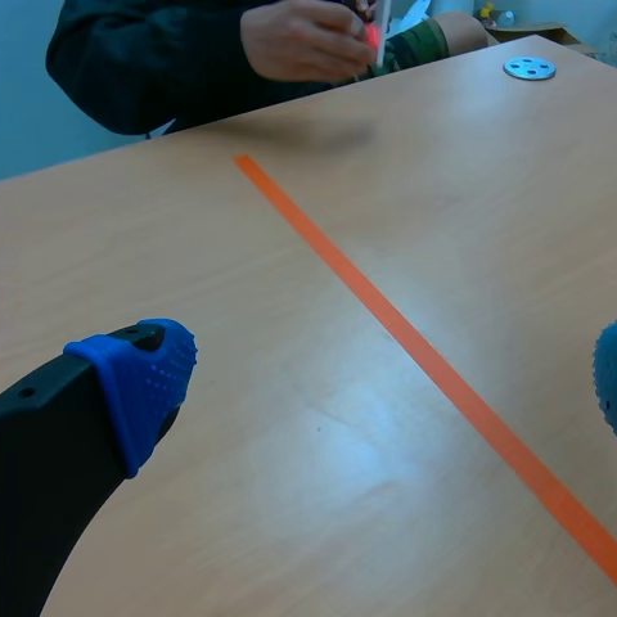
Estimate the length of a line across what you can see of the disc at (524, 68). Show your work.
True size ~ 7.2 cm
Opposite edges: (503, 68), (555, 68)
Apparent size = 555 - 503 = 52 px
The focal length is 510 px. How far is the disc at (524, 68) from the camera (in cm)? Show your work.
Depth = focal length * true size / apparent size = 510 * 7.2 / 52 = 70.6 cm
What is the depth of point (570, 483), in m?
0.315
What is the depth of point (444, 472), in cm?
32.0
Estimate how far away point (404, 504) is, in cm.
30.7
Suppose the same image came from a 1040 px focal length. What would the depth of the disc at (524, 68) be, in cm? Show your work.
Depth = focal length * true size / apparent size = 1040 * 7.2 / 52 = 144.0 cm
